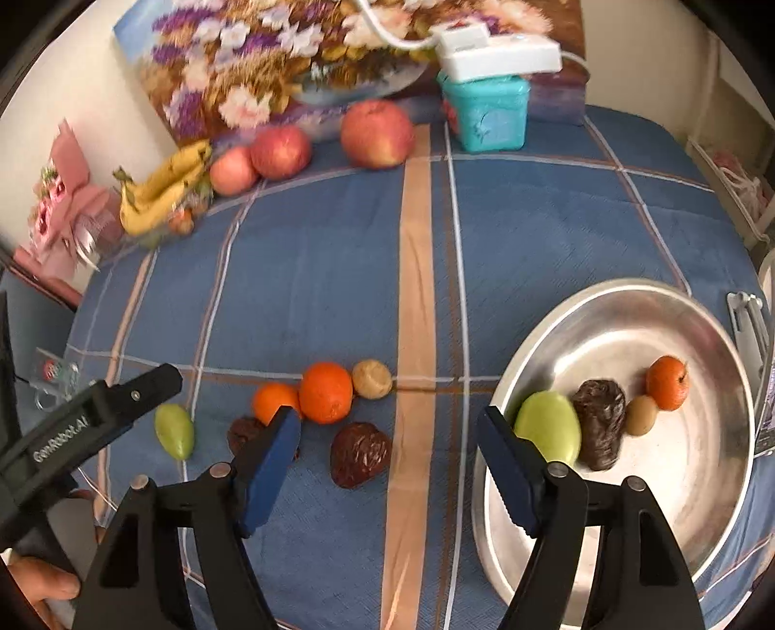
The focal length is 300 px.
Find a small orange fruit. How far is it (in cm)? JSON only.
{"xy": [327, 384], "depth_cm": 16.9}
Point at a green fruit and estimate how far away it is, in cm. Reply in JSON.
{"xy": [547, 420], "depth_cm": 13.0}
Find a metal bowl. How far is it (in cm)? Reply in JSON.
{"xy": [609, 331], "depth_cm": 15.5}
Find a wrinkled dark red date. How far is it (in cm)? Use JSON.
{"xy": [362, 449], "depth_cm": 15.3}
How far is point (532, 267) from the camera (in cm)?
18.9
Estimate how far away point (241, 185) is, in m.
0.31
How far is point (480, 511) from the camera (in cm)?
12.2
